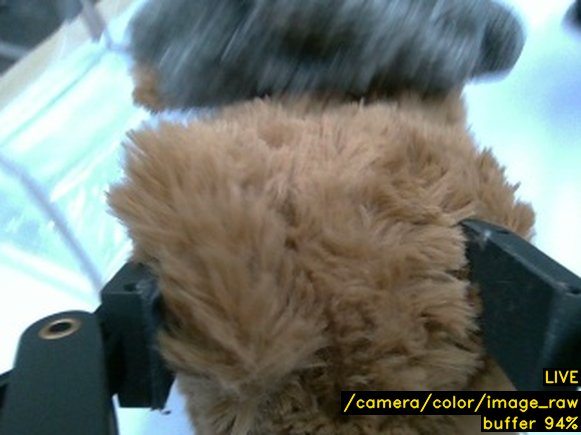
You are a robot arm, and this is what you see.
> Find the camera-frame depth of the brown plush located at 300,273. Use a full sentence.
Relative to the camera, the brown plush located at 300,273 sits at a depth of 3.4 in.
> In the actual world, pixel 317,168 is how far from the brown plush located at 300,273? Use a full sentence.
The actual distance between pixel 317,168 and the brown plush located at 300,273 is close to 1.2 in.
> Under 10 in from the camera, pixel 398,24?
yes
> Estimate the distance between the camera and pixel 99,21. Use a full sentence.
The depth of pixel 99,21 is 15.4 in.
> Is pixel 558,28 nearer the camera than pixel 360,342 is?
no
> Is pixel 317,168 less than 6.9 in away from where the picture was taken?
yes
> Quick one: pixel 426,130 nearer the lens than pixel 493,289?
no
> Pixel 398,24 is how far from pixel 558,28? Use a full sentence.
The 3D distance between pixel 558,28 and pixel 398,24 comes to 13.6 in.
